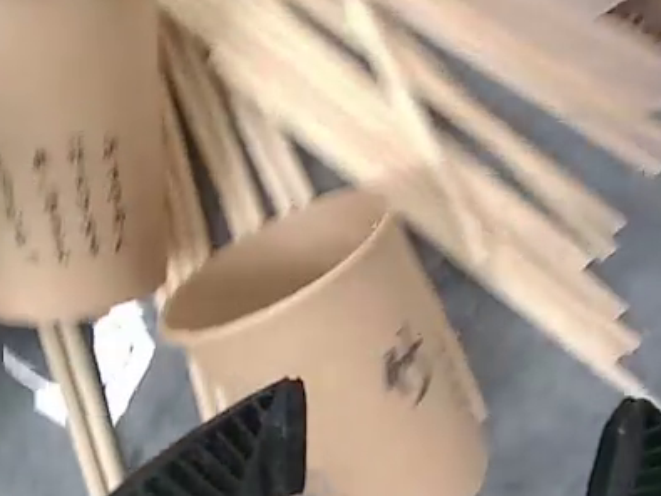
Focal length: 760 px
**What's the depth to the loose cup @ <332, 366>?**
182 millimeters

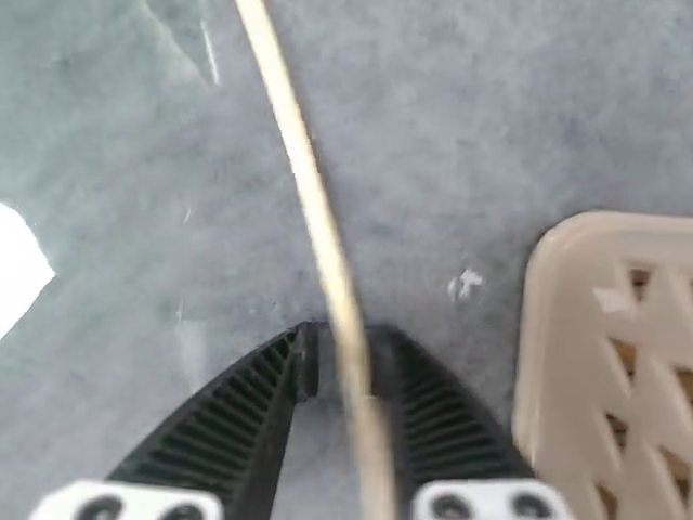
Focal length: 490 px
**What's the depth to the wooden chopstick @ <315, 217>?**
135 millimeters

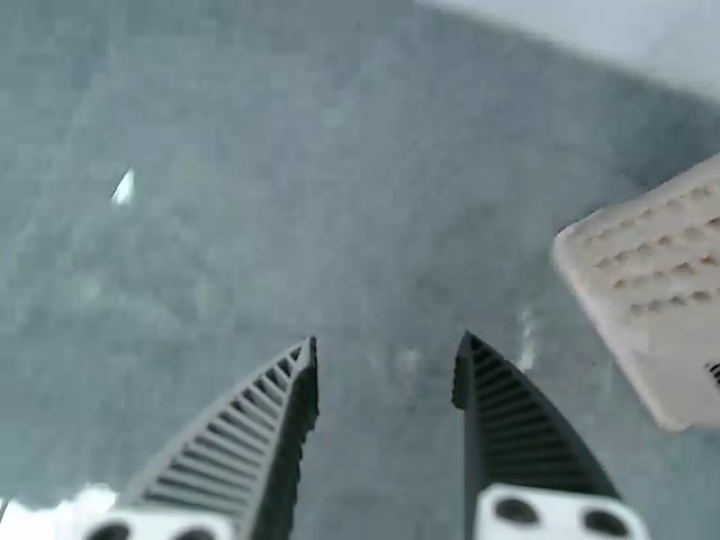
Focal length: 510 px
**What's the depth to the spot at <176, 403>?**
249 millimeters

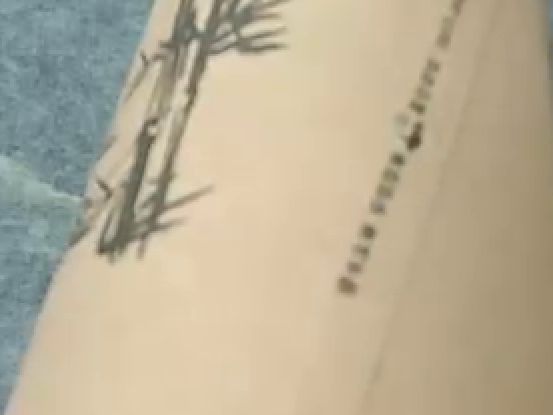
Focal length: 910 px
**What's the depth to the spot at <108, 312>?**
87 millimeters

